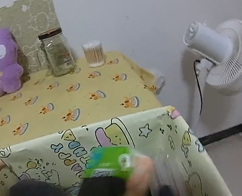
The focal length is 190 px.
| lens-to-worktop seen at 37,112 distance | 39.2 centimeters. |
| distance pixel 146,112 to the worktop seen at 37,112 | 30.4 centimeters. |
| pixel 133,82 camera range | 43.3 centimeters. |
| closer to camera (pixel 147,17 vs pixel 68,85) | Pixel 68,85. |
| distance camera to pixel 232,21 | 55.6 centimeters. |
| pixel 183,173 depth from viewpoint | 14.9 centimeters. |
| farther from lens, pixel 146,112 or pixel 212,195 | Pixel 146,112. |
